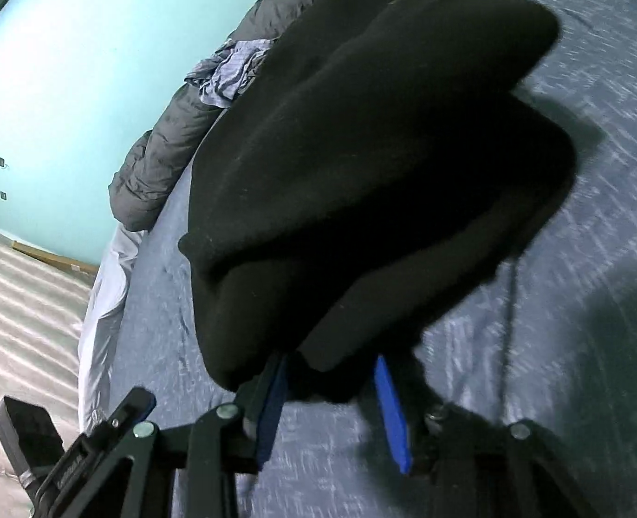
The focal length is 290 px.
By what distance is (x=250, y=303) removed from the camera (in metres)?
0.110

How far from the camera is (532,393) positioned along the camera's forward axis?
0.065 meters

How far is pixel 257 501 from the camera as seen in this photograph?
0.425ft

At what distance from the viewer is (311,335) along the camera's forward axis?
0.123m

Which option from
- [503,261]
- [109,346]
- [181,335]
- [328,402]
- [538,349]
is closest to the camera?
[538,349]

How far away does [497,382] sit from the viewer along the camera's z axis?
0.075 metres

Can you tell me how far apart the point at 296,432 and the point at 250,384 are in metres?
0.063

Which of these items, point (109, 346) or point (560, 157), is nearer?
point (560, 157)

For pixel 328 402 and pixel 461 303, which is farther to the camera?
pixel 328 402

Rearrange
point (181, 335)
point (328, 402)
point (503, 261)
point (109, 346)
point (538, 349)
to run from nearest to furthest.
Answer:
point (538, 349) < point (503, 261) < point (328, 402) < point (181, 335) < point (109, 346)

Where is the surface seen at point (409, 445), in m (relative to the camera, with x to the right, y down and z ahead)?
(0.023, 0.048, 0.060)

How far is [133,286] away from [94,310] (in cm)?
45.0

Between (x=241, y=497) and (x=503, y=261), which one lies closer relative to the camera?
(x=503, y=261)

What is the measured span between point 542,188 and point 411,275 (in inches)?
2.51

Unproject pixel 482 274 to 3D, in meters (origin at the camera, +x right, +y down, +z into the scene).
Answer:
(0.061, 0.005, 0.094)

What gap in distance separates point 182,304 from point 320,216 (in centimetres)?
31.2

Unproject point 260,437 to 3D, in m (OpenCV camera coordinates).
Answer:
(-0.017, 0.050, 0.068)

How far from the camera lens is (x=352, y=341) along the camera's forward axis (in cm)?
11.0

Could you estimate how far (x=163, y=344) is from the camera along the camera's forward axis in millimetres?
350

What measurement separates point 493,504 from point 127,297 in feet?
3.990

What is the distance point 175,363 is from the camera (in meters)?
0.304

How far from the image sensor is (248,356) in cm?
11.8

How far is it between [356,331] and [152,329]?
1.486 feet
